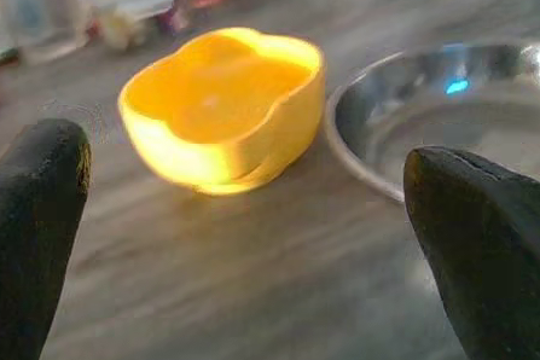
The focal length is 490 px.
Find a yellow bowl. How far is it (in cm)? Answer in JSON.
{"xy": [222, 109], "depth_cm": 28.5}
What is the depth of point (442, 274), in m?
0.089
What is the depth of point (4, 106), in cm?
44.4
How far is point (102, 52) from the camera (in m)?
0.522
